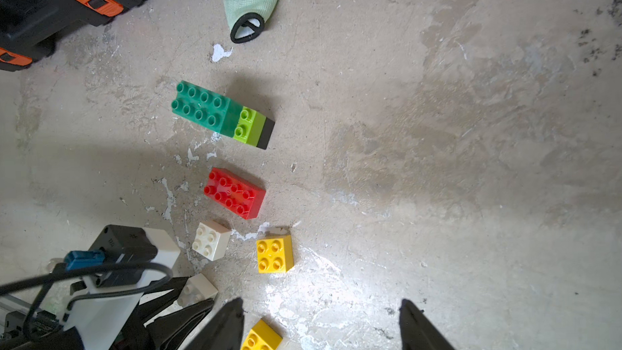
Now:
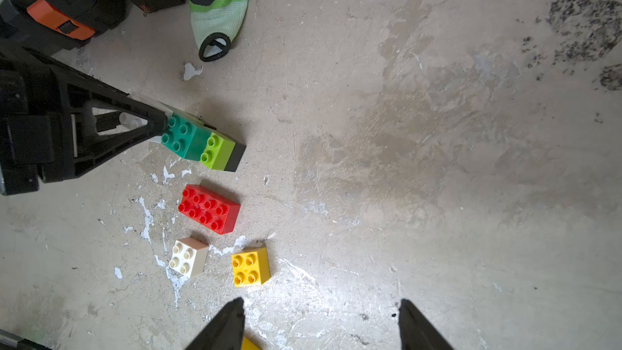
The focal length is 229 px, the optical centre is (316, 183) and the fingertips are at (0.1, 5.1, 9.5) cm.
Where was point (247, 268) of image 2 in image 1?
[272, 255]
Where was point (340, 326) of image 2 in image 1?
[363, 319]
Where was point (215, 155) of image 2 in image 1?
[248, 130]
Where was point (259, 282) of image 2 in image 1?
[284, 270]
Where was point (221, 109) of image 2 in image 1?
[250, 93]
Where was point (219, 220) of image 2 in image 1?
[244, 205]
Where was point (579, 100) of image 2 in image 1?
out of view
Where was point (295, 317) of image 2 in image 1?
[318, 307]
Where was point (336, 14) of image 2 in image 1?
out of view
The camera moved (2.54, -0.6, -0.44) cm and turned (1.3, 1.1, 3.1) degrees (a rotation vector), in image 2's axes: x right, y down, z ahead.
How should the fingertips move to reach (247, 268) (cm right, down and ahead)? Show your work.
In image 1: (272, 255)
Lens distortion: small
With the camera's turn undone = (272, 255) rotated by (-1.3, -1.1, -3.1) degrees = (271, 263)
Shift in x = 271 - 247 = 24 px
Pixels from centre = 271 - 316 = -45 px
Depth = (focal length · move right - pixels from centre · move ahead) / shift = (229 · 2.54 - (-45) · (-0.44)) / 24 = (581.66 - 19.8) / 24 = 561.86 / 24 = 23.4 cm
Right of the camera ≈ -7.1 cm
Down from the camera ≈ 8.1 cm
From the fingertips = (right, down, depth) - fingertips = (-7.1, 8.1, 23.4) - (0.1, 5.1, 9.5) = (-7.2, 3.0, 13.9) cm
Between the fingers? no
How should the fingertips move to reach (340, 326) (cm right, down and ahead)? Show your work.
In image 1: (363, 319)
Lens distortion: small
With the camera's turn undone = (363, 319) rotated by (-1.3, -1.1, -3.1) degrees = (367, 323)
Shift in x = 367 - 340 = 27 px
Pixels from centre = 367 - 316 = 51 px
Depth = (focal length · move right - pixels from centre · move ahead) / shift = (229 · 2.54 - 51 · (-0.44)) / 27 = (581.66 - (-22.44)) / 27 = 604.1 / 27 = 22.4 cm
Right of the camera ≈ 2.3 cm
Down from the camera ≈ 13.1 cm
From the fingertips = (right, down, depth) - fingertips = (2.3, 13.1, 22.4) - (0.1, 5.1, 9.5) = (2.2, 8.0, 12.9) cm
Between the fingers? no
